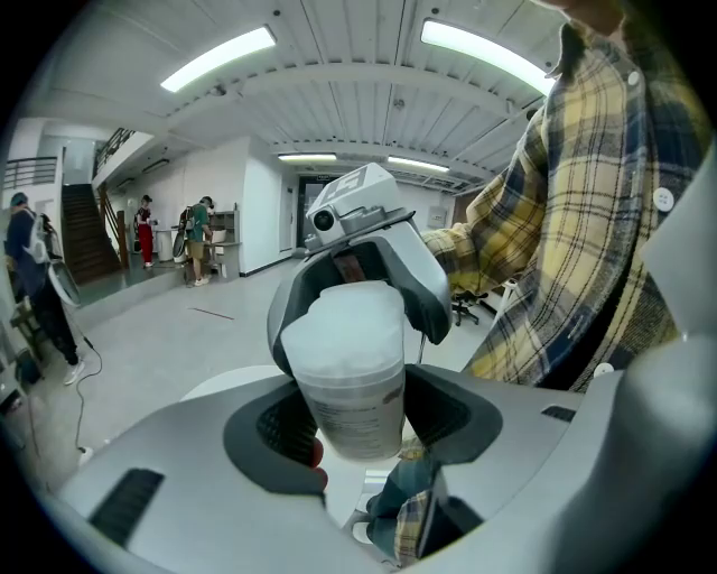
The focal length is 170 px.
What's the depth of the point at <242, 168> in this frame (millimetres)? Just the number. 2345
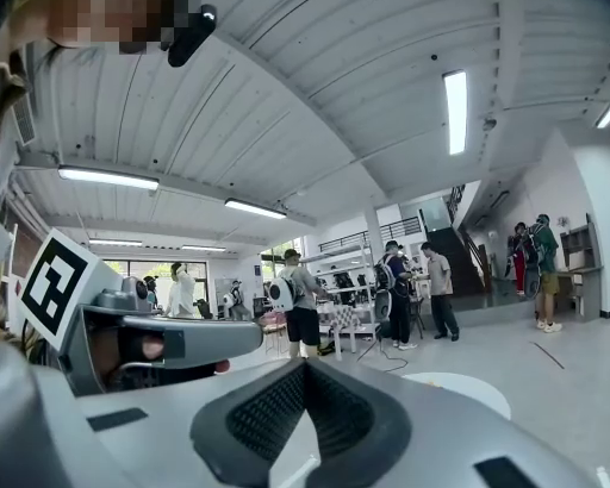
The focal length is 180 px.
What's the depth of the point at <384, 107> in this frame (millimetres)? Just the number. 1642
